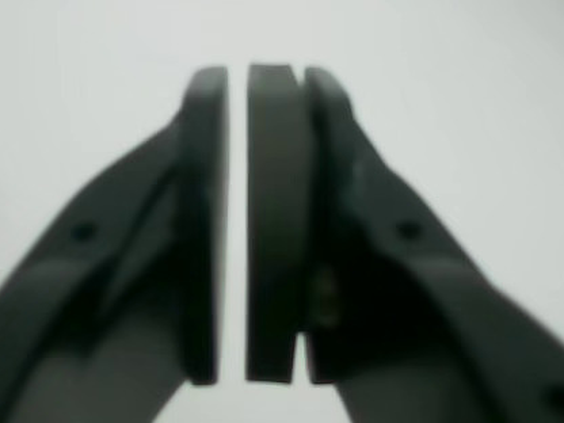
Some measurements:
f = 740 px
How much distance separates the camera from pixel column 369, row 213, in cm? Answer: That's 8.8 cm.
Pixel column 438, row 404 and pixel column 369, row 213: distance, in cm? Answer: approx 2.4 cm
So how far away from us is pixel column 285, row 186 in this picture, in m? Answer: About 0.094 m.
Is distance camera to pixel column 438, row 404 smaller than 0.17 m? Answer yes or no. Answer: Yes
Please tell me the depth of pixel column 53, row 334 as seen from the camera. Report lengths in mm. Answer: The camera is 71 mm from pixel column 53, row 334.
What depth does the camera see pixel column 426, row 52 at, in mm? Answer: Looks like 281 mm.
